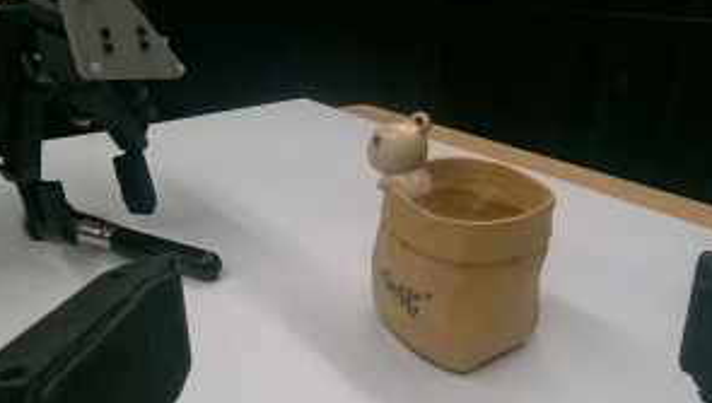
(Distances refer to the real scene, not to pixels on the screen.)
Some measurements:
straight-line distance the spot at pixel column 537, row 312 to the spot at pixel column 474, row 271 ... 55 mm
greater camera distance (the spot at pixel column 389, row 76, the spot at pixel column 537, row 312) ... The spot at pixel column 389, row 76
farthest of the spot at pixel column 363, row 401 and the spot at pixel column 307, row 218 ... The spot at pixel column 307, row 218
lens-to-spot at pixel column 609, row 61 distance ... 1413 mm
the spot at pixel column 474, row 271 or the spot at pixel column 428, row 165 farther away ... The spot at pixel column 428, row 165
